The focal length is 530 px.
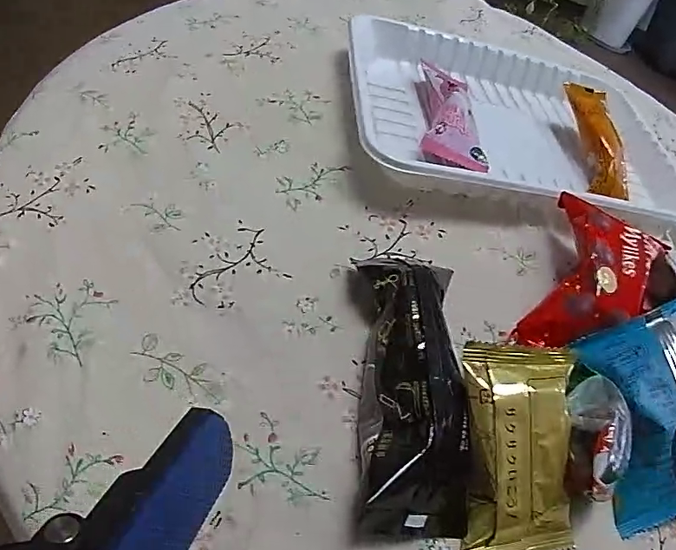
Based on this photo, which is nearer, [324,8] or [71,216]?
[71,216]

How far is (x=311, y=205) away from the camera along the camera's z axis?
12.76 inches

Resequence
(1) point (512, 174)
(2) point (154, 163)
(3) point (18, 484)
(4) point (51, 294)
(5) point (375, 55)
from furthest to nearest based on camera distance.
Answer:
1. (5) point (375, 55)
2. (1) point (512, 174)
3. (2) point (154, 163)
4. (4) point (51, 294)
5. (3) point (18, 484)

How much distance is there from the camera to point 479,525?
208mm

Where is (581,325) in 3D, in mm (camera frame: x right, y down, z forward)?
(127, 27, 261)

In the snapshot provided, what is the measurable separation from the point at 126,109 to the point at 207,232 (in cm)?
13.3

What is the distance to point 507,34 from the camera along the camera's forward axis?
572mm

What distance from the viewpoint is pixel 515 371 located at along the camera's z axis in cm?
21.8

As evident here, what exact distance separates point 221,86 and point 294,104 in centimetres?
6.0

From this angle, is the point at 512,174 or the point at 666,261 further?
the point at 512,174

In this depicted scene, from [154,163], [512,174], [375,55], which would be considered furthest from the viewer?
[375,55]

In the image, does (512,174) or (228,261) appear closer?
(228,261)

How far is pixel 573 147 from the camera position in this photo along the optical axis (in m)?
0.437

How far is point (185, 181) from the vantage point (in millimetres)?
317

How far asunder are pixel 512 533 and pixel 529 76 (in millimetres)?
427

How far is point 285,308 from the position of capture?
27.7 cm

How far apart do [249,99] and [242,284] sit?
0.170m

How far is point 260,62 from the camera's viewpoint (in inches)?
16.53

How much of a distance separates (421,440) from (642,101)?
0.554 m

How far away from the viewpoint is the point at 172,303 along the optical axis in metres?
0.264

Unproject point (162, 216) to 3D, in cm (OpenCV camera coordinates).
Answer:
(-10.2, -3.2, 29.6)

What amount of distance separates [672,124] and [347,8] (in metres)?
0.410

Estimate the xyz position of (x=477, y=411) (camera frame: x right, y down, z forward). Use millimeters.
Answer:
(57, 58, 215)
